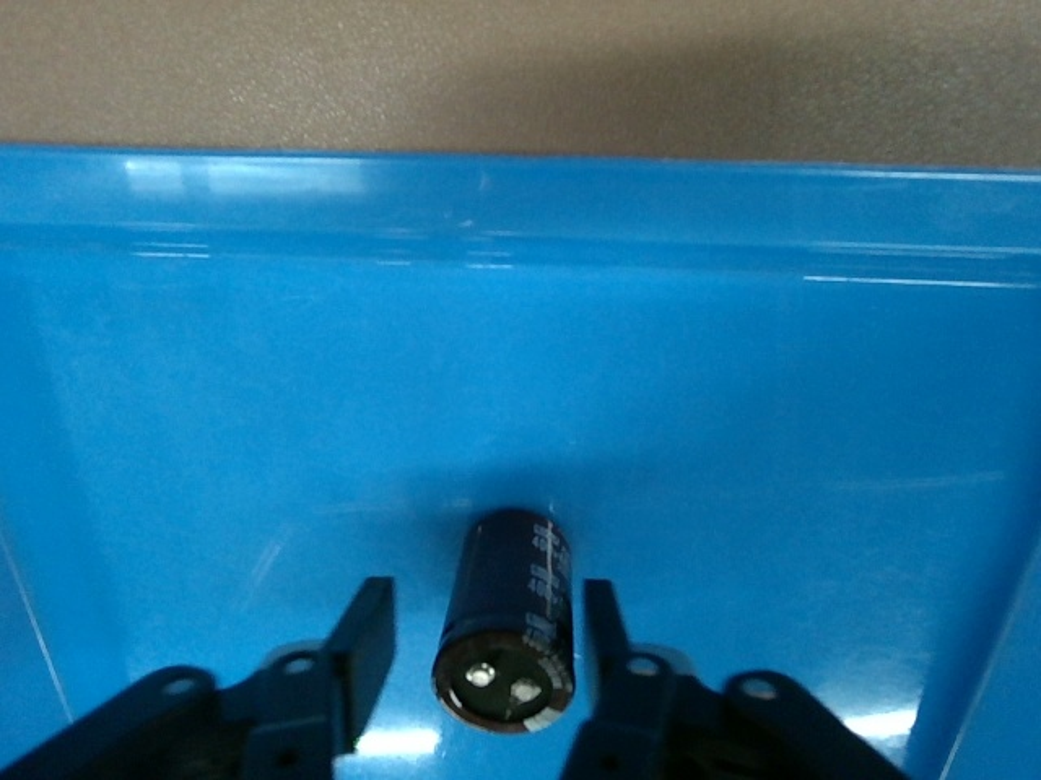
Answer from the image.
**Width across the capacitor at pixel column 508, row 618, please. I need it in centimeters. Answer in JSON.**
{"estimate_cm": 2.8}

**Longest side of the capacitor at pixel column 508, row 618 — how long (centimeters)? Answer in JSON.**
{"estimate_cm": 5.3}

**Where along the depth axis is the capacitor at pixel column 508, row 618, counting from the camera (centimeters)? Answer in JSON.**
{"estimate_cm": 13.0}

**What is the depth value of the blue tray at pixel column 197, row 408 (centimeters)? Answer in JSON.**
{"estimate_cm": 16.2}

